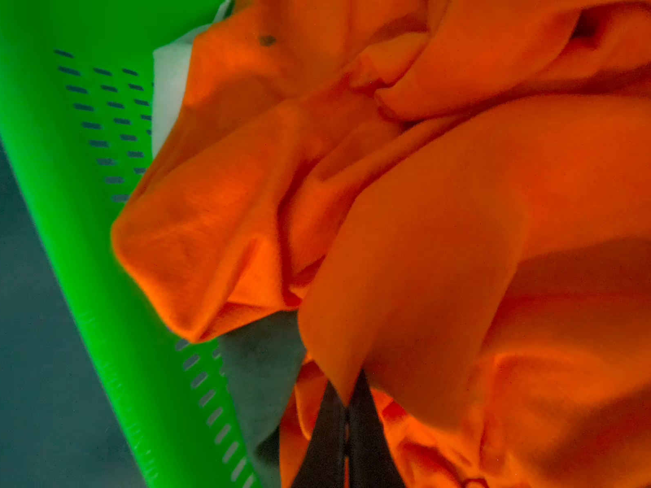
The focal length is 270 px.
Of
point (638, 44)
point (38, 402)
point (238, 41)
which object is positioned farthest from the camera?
point (38, 402)

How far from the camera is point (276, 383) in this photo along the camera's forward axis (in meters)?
0.11

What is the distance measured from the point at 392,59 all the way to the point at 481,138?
0.122 feet

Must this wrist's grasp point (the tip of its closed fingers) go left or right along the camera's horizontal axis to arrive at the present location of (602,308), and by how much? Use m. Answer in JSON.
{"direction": "right", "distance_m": 0.083}

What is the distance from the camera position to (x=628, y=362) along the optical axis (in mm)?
77

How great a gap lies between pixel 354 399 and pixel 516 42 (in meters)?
0.10

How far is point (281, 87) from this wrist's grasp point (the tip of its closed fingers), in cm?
10.4

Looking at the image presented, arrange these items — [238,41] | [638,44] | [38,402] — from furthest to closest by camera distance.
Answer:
1. [38,402]
2. [238,41]
3. [638,44]

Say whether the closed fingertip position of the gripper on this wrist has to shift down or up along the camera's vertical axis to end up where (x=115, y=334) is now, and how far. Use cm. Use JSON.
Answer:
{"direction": "up", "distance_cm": 1.8}

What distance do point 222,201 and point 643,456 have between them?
14.2cm

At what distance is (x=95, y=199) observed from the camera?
0.321ft

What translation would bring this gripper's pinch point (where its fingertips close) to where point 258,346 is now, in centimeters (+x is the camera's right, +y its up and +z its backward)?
(-3.0, 0.9, -1.2)

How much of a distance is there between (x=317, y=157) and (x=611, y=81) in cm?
9.4

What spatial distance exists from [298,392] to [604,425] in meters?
0.10

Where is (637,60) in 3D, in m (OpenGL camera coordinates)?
(0.093, 0.051, -0.073)

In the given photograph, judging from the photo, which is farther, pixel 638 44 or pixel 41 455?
pixel 41 455

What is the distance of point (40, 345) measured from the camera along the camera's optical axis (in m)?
0.26

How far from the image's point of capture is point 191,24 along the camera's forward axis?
0.405 feet

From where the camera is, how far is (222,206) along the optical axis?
89 mm

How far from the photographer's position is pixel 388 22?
0.09m

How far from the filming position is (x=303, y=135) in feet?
0.29

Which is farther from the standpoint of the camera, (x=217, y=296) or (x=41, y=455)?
(x=41, y=455)

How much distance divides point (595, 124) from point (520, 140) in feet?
0.06

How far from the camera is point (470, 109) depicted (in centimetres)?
8.7

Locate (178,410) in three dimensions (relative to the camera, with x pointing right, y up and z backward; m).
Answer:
(-0.050, -0.053, -0.100)

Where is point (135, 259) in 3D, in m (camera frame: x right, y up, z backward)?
(-0.058, -0.004, -0.087)

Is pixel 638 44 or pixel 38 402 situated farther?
pixel 38 402
